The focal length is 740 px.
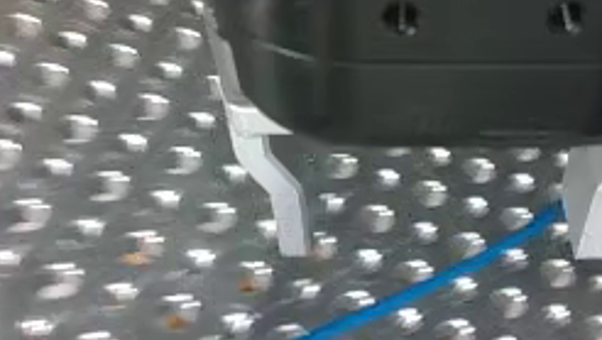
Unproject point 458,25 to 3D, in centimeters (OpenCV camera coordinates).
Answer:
(1.7, -1.5, 7.8)

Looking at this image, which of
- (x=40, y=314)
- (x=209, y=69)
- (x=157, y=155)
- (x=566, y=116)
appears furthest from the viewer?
(x=209, y=69)

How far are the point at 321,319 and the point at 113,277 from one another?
52 mm

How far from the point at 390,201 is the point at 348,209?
1.3 cm

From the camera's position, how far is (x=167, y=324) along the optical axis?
7.18 inches

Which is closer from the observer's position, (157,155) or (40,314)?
(40,314)

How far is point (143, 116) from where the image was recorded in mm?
216

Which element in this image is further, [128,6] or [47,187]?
[128,6]

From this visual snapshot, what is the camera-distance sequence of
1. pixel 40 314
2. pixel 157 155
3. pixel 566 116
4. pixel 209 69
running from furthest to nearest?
pixel 209 69
pixel 157 155
pixel 40 314
pixel 566 116

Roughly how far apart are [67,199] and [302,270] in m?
0.062

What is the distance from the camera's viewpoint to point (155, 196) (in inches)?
7.93

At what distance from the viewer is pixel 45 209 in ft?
0.637

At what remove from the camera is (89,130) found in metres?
0.210

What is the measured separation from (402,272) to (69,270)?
8.4 cm

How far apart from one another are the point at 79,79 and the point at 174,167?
0.039 metres

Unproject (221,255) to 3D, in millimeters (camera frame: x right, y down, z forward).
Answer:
(-20, 22, 195)

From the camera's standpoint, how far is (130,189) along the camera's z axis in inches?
7.95

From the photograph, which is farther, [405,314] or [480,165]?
[480,165]

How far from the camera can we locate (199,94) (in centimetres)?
22.4

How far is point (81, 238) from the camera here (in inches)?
7.53

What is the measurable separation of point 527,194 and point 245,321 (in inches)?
3.80

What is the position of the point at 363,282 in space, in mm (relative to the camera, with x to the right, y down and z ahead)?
(17, 30, 197)

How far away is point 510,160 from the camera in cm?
23.1
